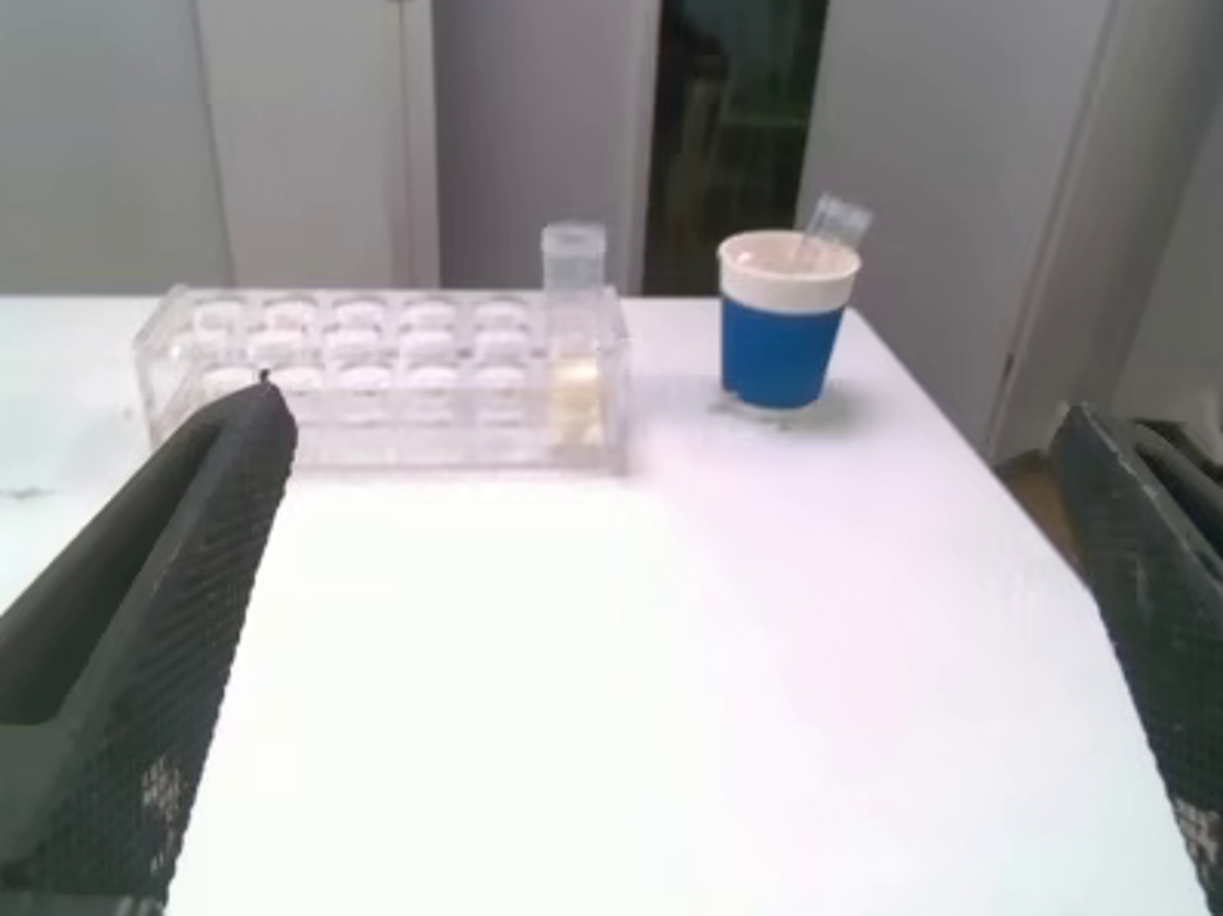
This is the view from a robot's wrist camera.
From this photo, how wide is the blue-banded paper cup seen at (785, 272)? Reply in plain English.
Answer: The true width of the blue-banded paper cup seen at (785, 272) is 0.064 meters.
